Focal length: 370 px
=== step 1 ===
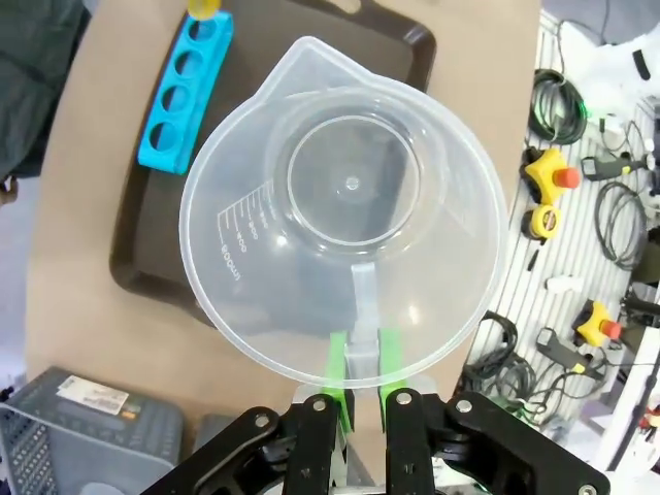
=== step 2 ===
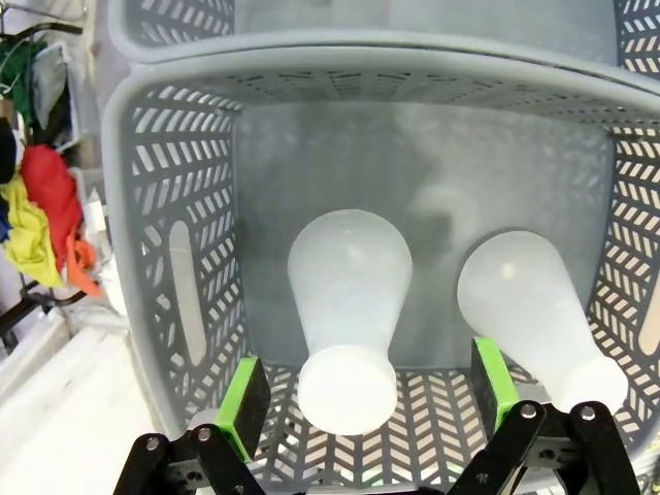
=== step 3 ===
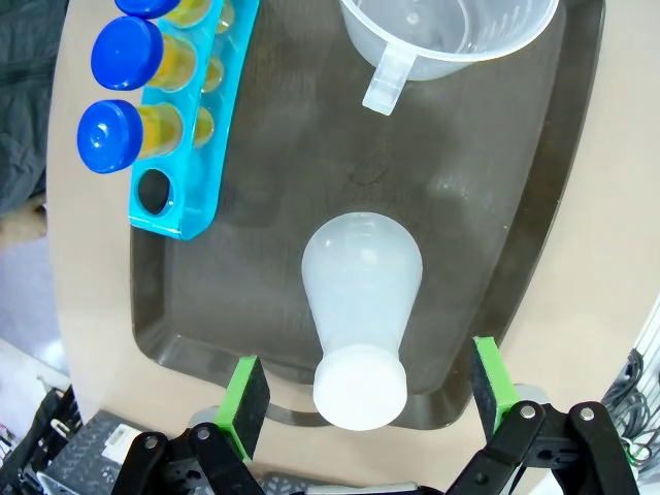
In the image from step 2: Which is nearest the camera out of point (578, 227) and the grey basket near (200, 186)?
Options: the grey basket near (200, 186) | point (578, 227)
the grey basket near (200, 186)
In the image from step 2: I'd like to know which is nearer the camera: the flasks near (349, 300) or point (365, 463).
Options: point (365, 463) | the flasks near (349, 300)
the flasks near (349, 300)
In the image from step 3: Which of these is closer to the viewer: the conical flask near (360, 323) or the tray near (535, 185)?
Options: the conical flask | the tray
the conical flask
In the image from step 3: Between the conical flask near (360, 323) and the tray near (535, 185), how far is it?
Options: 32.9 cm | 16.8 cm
16.8 cm
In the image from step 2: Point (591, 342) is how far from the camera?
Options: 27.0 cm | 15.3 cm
15.3 cm
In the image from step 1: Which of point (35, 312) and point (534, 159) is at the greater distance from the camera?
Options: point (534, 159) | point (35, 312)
point (534, 159)
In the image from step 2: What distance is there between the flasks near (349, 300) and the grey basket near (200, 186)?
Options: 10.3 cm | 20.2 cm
10.3 cm
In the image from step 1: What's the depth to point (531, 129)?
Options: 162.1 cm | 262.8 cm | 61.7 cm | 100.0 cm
61.7 cm
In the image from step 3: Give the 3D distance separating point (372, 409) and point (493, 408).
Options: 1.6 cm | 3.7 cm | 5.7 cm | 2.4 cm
5.7 cm
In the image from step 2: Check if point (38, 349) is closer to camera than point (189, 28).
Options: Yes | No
No
